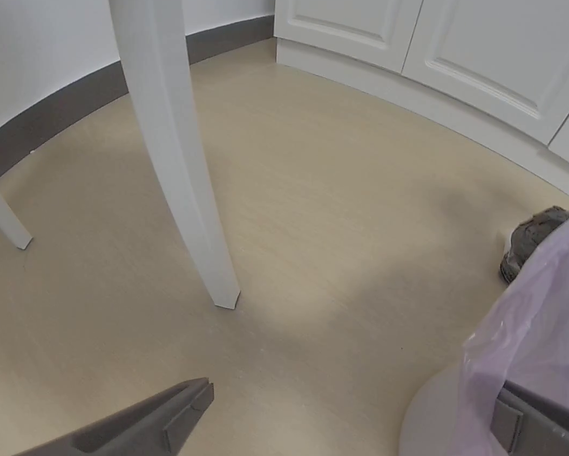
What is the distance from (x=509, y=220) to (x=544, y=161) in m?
0.259

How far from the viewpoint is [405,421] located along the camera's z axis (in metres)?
0.233

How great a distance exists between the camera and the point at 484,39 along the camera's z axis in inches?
16.99

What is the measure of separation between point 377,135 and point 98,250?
21.81 inches

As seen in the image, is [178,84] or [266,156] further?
[266,156]

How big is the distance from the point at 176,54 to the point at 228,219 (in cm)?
29.8

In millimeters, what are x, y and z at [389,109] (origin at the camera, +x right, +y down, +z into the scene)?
(260, -309, 658)

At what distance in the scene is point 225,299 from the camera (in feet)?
0.981

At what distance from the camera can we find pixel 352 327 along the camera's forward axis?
306mm

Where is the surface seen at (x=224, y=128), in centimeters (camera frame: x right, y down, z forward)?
(-12.5, -20.1, 56.1)

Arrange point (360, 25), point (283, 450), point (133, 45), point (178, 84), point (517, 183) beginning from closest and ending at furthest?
1. point (133, 45)
2. point (178, 84)
3. point (283, 450)
4. point (517, 183)
5. point (360, 25)

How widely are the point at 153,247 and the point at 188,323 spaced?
12.6cm

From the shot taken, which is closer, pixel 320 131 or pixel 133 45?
pixel 133 45

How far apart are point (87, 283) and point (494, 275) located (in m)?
0.581

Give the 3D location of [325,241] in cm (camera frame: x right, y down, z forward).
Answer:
(5.7, 1.9, 38.6)

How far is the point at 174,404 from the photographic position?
7.4 centimetres

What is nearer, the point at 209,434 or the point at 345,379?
the point at 209,434

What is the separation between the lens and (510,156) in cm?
55.0

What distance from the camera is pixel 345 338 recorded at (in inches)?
11.76

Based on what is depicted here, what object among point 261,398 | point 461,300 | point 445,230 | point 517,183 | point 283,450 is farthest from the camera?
point 517,183

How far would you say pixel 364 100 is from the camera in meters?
0.682

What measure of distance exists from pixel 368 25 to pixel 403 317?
26.12 inches

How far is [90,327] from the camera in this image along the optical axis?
0.301 meters
